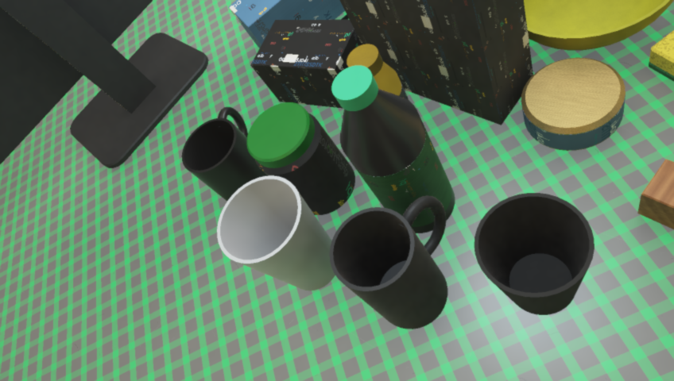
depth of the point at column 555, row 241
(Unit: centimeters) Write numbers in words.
forty centimetres
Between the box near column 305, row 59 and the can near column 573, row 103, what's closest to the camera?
the can
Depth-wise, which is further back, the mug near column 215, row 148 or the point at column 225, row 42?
the point at column 225, row 42
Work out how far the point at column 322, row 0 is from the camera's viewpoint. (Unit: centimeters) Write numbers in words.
sixty-five centimetres
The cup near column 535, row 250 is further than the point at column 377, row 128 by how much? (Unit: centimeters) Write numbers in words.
six centimetres
